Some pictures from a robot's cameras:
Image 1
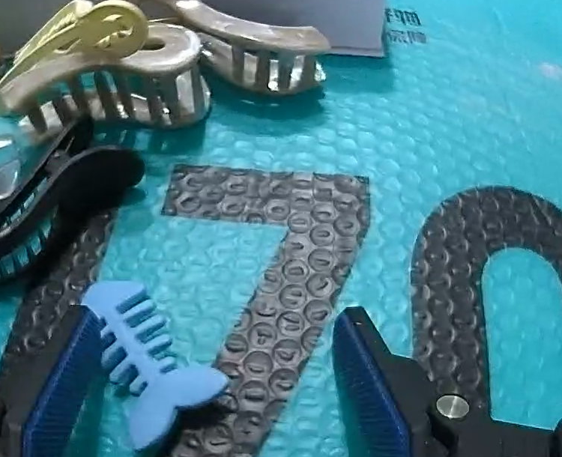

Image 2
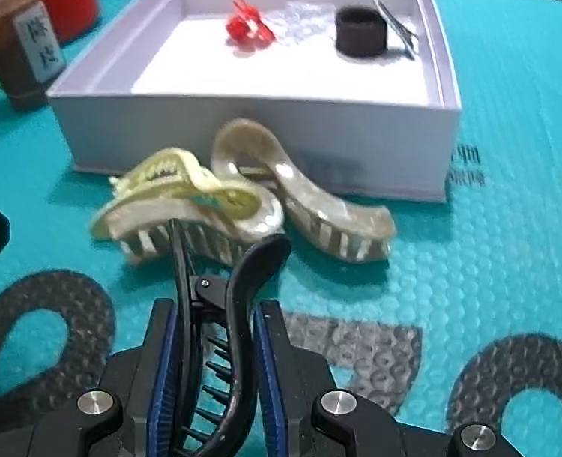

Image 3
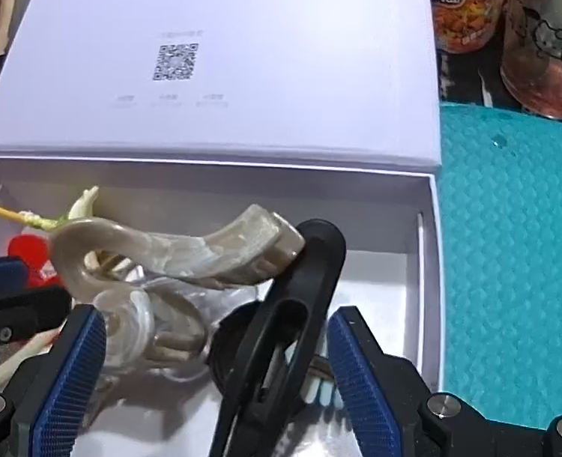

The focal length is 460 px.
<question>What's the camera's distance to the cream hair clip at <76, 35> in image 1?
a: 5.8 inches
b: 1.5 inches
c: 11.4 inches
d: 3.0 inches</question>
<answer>a: 5.8 inches</answer>
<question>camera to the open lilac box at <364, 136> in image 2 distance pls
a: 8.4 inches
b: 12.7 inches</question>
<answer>a: 8.4 inches</answer>
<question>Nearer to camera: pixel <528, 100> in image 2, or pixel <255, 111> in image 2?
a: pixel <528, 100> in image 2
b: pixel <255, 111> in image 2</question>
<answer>b: pixel <255, 111> in image 2</answer>
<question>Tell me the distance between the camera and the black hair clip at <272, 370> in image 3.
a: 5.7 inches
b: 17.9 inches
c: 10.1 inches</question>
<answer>a: 5.7 inches</answer>
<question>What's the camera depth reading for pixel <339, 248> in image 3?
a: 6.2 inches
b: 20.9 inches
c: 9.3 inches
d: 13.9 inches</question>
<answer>a: 6.2 inches</answer>
